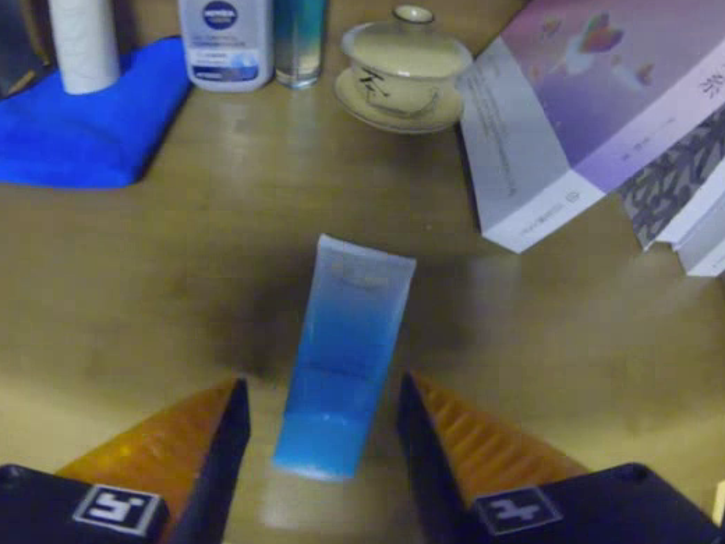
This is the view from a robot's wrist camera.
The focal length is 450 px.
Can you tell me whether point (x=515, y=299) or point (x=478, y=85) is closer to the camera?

point (x=515, y=299)

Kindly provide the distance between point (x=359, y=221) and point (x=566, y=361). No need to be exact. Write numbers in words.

one hundred thirty-two millimetres

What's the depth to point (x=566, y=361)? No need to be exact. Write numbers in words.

one hundred ninety-three millimetres

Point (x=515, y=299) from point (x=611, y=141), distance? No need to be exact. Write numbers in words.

ninety-six millimetres

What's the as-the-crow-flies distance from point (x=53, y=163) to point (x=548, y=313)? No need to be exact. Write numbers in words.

two hundred eighty-five millimetres

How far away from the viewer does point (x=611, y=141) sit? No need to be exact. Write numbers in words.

one hundred fifty-seven millimetres

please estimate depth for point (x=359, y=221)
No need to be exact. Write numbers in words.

two hundred twenty-seven millimetres

